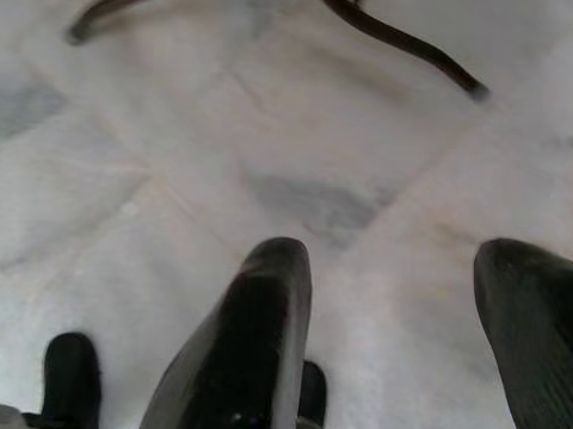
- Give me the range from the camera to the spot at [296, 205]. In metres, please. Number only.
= 0.689
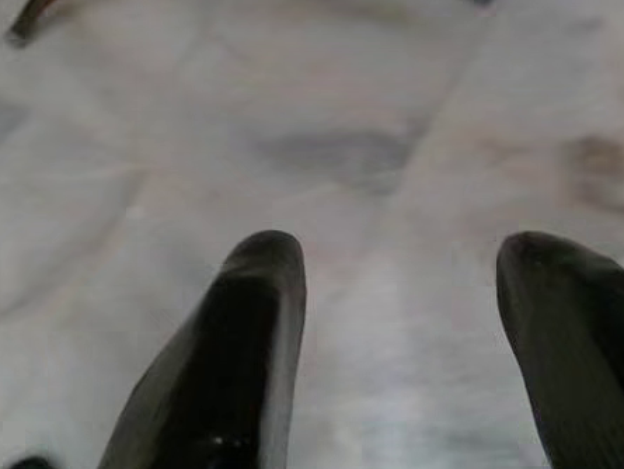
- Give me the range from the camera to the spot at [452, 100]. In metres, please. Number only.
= 0.758
